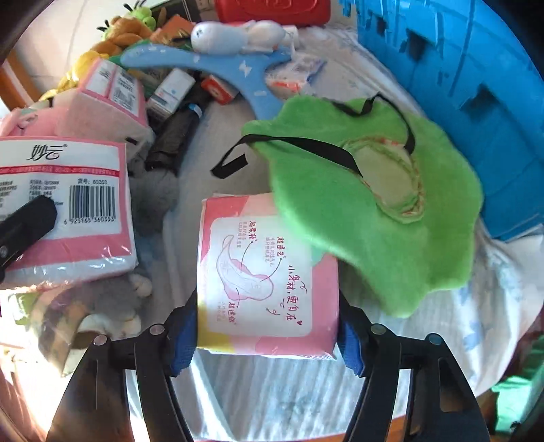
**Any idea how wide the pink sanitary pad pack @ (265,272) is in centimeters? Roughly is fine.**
Looks like 7 cm.

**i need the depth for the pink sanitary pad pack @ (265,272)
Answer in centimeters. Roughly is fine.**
Maybe 10 cm.

